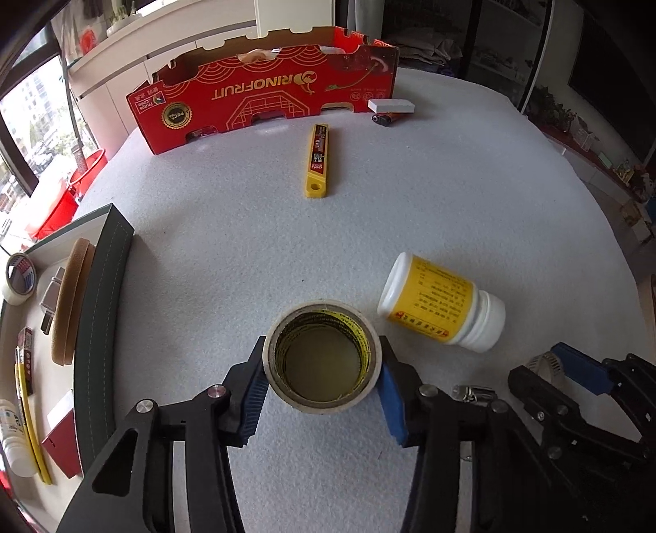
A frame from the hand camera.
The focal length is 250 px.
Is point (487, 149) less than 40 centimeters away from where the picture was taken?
yes

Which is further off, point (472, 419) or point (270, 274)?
It's point (270, 274).

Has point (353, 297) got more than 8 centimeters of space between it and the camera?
yes

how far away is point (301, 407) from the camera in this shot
It's 8.6 centimeters away.

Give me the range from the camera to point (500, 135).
24.2 centimeters or so.

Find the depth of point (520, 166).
Somewhere near 20.9 centimeters.

